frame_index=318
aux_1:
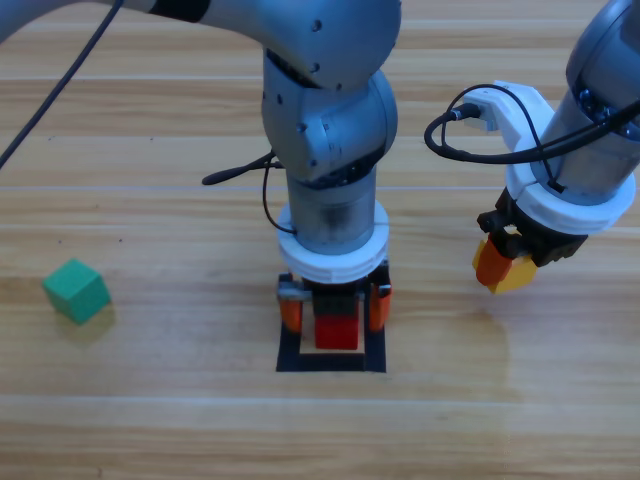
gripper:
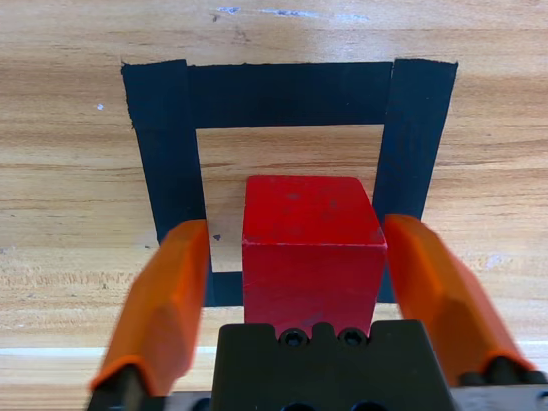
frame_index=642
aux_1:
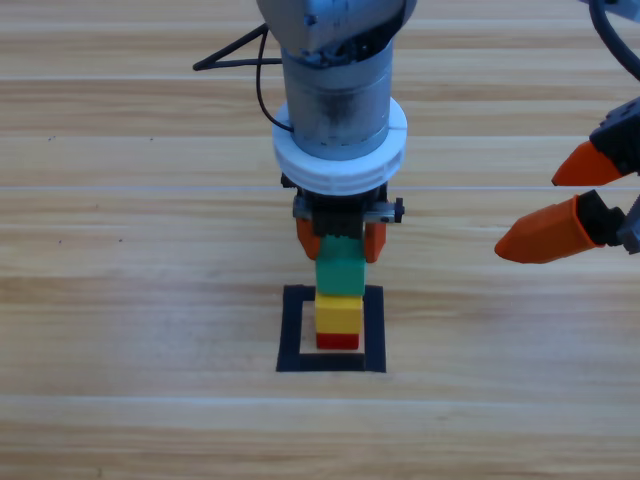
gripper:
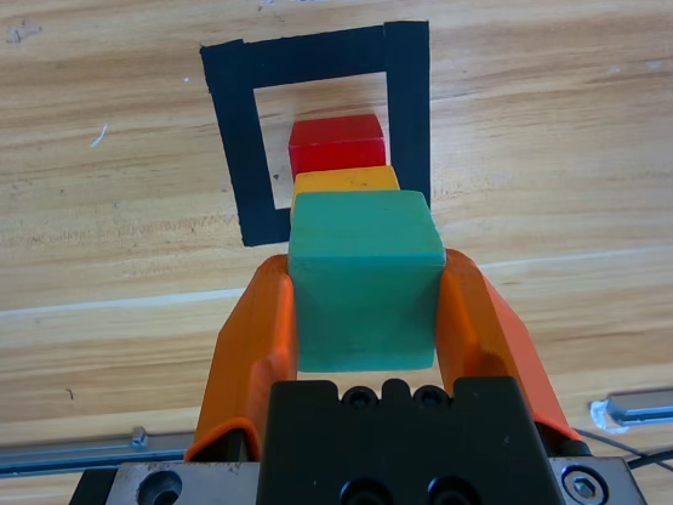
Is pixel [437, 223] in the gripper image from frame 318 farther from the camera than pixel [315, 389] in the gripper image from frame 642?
Yes

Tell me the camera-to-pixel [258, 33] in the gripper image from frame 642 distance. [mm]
Approximately 209 mm

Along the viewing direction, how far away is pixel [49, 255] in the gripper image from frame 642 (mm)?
Approximately 263 mm

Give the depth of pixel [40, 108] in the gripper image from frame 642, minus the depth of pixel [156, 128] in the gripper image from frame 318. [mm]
93 mm

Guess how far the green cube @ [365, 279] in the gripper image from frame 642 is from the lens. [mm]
Approximately 122 mm

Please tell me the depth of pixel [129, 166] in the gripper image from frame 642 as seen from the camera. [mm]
Approximately 238 mm

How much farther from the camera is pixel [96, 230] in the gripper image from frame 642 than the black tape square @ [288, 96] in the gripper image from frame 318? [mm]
131 mm

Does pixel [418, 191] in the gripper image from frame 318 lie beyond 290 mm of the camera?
No

